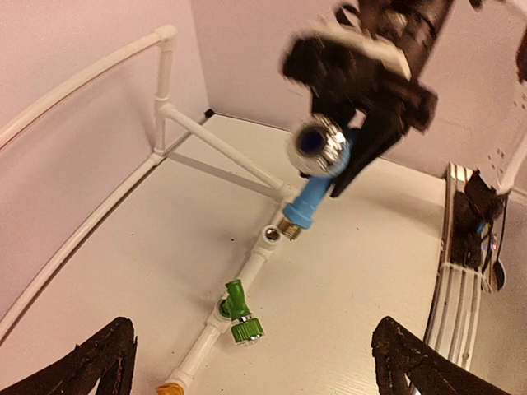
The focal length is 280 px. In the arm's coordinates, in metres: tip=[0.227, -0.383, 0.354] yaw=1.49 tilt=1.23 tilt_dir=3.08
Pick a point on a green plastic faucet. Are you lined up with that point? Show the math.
Green plastic faucet: pixel (237, 313)
Where the gripper would land if it went straight down: (269, 394)
Error right in the image ≈ -0.037 m
Error up in the image ≈ 0.094 m
Image right, in the arm's axes = (cos(yaw), sin(yaw)) = (cos(1.49), sin(1.49)) = (0.081, 0.997)
Image up, in the arm's axes = (-sin(yaw), cos(yaw)) = (-0.997, 0.081)
Move = error right × image right + error up × image up = -0.037 × (0.081, 0.997) + 0.094 × (-0.997, 0.081) = (-0.097, -0.029) m
Goal = tip + move = (0.227, -0.383) + (-0.097, -0.029) = (0.130, -0.412) m
Length of the move = √((-0.097)² + (-0.029)²) = 0.101 m
Lined up (within 0.02 m)? 0.101 ≥ 0.02, so no
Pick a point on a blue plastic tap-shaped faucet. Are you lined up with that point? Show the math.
Blue plastic tap-shaped faucet: pixel (314, 191)
Where the gripper would land if it went straight down: (269, 394)
Error right in the image ≈ 0.039 m
Error up in the image ≈ 0.111 m
Image right, in the arm's axes = (cos(yaw), sin(yaw)) = (cos(1.49), sin(1.49)) = (0.081, 0.997)
Image up, in the arm's axes = (-sin(yaw), cos(yaw)) = (-0.997, 0.081)
Move = error right × image right + error up × image up = 0.039 × (0.081, 0.997) + 0.111 × (-0.997, 0.081) = (-0.108, 0.048) m
Goal = tip + move = (0.227, -0.383) + (-0.108, 0.048) = (0.119, -0.335) m
Length of the move = √((-0.108)² + 0.048²) = 0.118 m
Lined up (within 0.02 m)? 0.118 ≥ 0.02, so no
